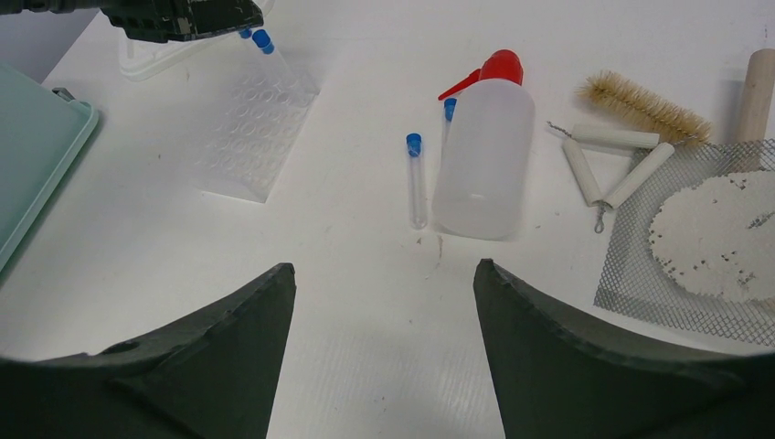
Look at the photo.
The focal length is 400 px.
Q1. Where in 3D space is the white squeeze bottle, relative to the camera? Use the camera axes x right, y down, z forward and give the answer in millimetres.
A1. (58, -25, 248)

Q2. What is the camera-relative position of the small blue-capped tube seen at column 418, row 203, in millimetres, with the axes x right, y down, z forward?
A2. (24, -15, 312)

